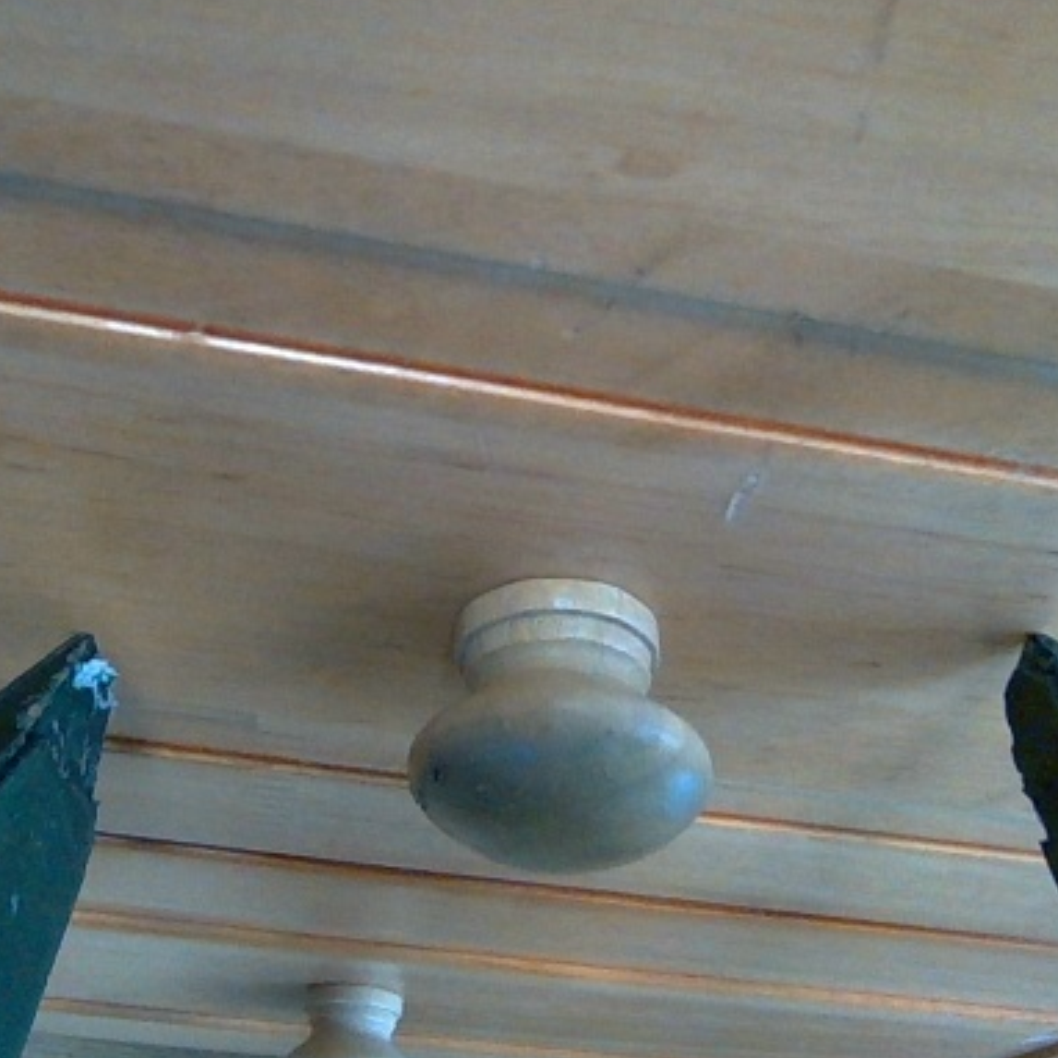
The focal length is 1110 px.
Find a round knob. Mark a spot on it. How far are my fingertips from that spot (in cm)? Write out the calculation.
Where the fingertips would meet: pixel (537, 660), depth ≈ 10.0 cm
Round knob: pixel (555, 771), depth ≈ 8.6 cm
Ahead = object depth - fingertip depth = 8.6 - 10.0 = -1.4 cm
Right of the fingertips ≈ 0.0 cm
Down from the fingertips ≈ 0.6 cm
Straight-line distance = sqrt(ahead^2 + right^2 + down^2) = sqrt((-1.4)^2 + 0.0^2 + 0.6^2) = 1.5 cm
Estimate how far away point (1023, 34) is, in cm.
5.7
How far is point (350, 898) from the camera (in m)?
0.17
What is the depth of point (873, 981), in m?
0.19
